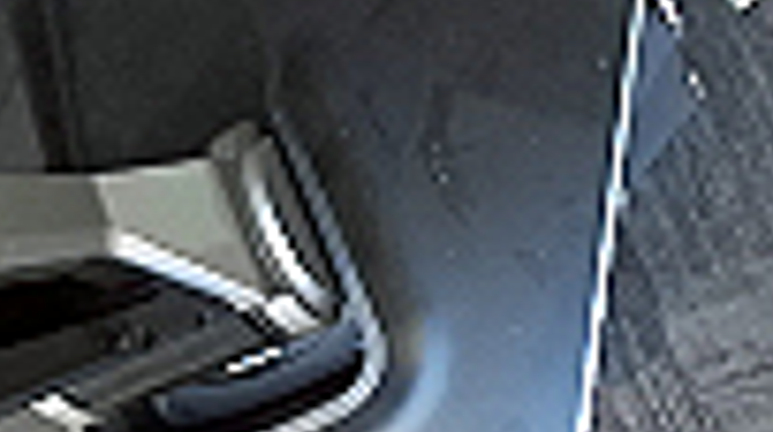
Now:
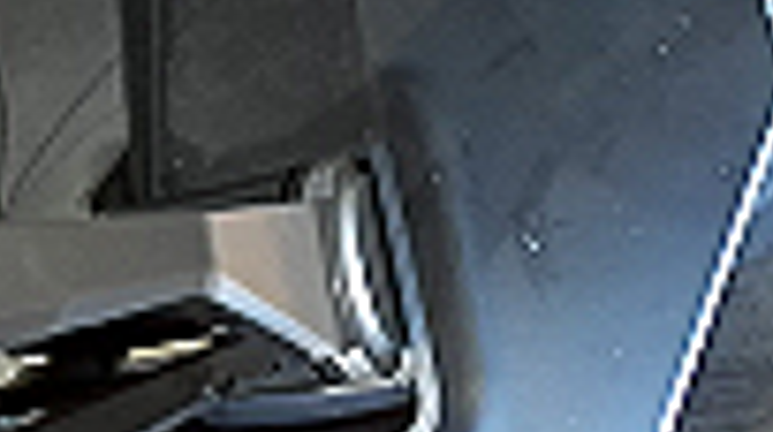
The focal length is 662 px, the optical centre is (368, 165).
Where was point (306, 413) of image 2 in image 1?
[267, 391]
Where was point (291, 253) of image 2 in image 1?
[193, 210]
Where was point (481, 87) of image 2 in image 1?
[368, 37]
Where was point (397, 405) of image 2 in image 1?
[346, 365]
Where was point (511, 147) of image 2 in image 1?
[406, 87]
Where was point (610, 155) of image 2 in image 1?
[497, 74]
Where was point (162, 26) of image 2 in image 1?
[64, 51]
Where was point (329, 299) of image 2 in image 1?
[243, 251]
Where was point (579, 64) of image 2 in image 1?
out of view
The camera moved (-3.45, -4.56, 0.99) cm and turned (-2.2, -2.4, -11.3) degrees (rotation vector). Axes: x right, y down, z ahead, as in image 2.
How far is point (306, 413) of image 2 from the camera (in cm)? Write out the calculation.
Match in image 1: (267, 391)
Lens distortion: small
Without the rotation = (267, 391) rotated by (2.2, 2.4, 11.3) degrees = (257, 341)
Disparity in y = 341 - 413 = -72 px
Pixels from centre = 341 - 165 = 176 px
Depth = (focal length · move down - pixels from centre · move ahead) / disparity = (662 · (-4.56) - 176 · 0.99) / (-72) = (-3018.72 - 174.24) / (-72) = -3192.96 / (-72) = 44.3 cm
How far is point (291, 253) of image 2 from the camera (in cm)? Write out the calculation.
Match in image 1: (193, 210)
Lens distortion: small
Without the rotation = (193, 210) rotated by (2.2, 2.4, 11.3) degrees = (219, 152)
Disparity in y = 152 - 253 = -101 px
Pixels from centre = 152 - 165 = -13 px
Depth = (focal length · move down - pixels from centre · move ahead) / disparity = (662 · (-4.56) - (-13) · 0.99) / (-101) = (-3018.72 - (-12.87)) / (-101) = -3005.85 / (-101) = 29.8 cm
